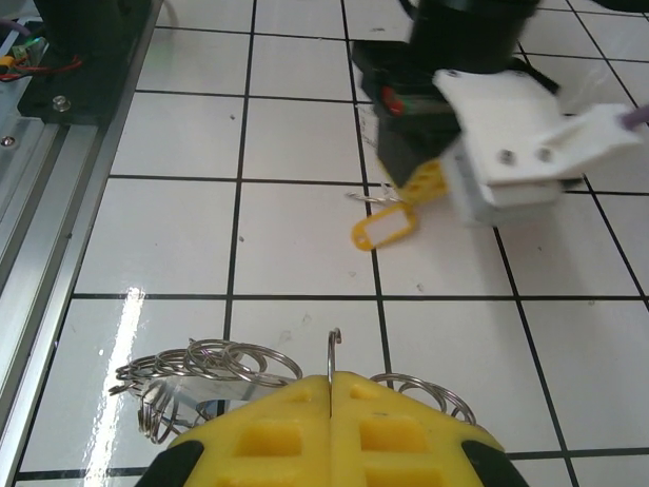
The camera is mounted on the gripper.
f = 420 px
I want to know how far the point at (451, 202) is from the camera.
The camera is 33.4 centimetres from the point at (451, 202).

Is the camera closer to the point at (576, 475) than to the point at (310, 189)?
yes

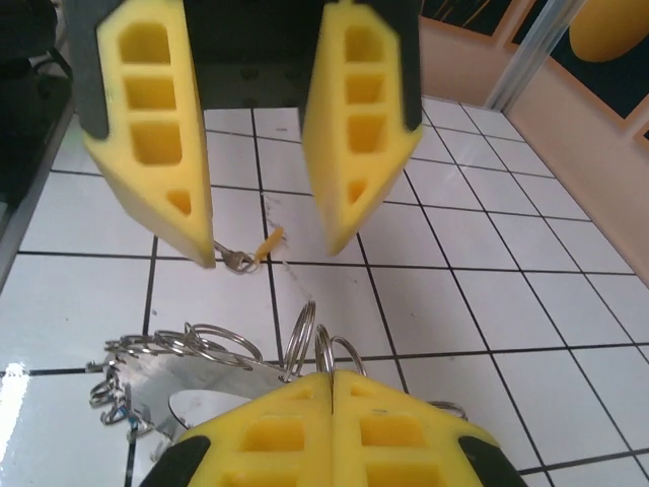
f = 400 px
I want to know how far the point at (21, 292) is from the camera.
The camera is 28.8 centimetres from the point at (21, 292).

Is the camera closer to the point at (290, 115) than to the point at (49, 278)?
no

